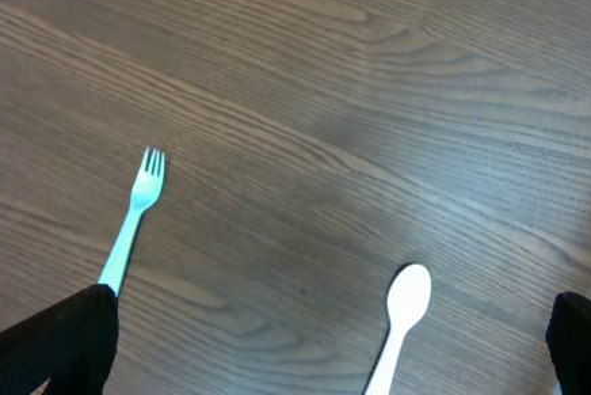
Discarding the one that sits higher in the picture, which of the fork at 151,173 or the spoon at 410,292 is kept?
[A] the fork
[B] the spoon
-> [B] the spoon
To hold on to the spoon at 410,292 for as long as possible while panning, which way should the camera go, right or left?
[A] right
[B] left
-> [A] right
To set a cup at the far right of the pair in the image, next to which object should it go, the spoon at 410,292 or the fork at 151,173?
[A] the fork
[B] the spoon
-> [B] the spoon
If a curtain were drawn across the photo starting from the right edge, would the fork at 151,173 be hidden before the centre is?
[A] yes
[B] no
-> [B] no
